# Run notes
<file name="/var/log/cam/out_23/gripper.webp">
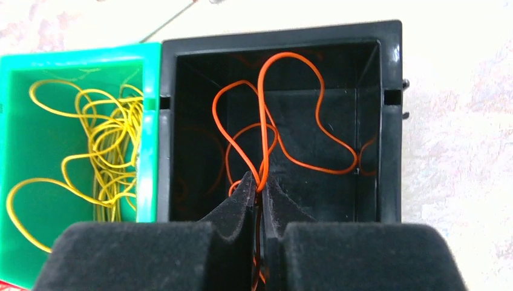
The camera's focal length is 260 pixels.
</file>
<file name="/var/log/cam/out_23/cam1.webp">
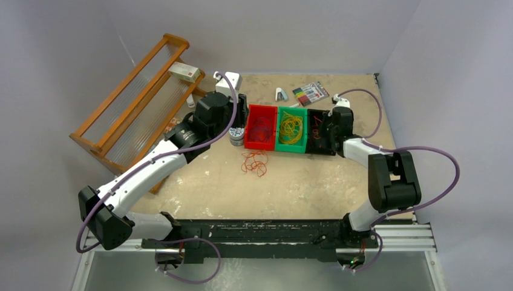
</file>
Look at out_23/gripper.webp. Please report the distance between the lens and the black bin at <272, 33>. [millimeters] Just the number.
128

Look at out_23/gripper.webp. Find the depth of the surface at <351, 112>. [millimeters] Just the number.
190

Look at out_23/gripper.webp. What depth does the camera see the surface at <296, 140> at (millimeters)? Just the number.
199

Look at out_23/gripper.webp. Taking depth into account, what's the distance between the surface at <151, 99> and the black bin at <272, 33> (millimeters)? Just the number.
73

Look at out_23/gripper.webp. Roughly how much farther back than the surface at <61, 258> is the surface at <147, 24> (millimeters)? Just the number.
206

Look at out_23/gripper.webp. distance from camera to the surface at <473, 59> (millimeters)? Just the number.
175

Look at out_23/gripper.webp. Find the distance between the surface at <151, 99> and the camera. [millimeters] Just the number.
142

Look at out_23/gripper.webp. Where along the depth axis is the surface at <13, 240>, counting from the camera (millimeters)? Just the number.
170

